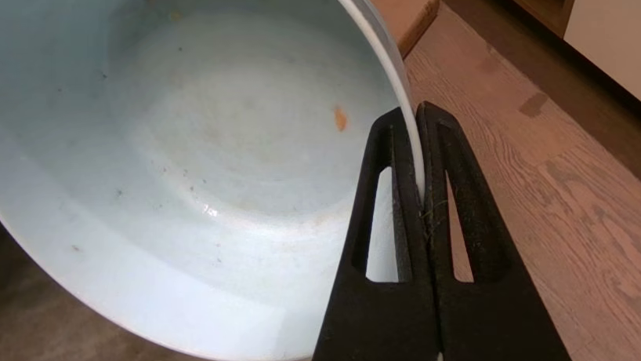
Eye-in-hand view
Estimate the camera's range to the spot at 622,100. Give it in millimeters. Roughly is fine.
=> 1015 millimeters
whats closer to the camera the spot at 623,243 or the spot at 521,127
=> The spot at 623,243
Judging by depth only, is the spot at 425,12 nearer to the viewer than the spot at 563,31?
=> No
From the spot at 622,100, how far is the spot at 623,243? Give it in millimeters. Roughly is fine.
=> 358 millimeters
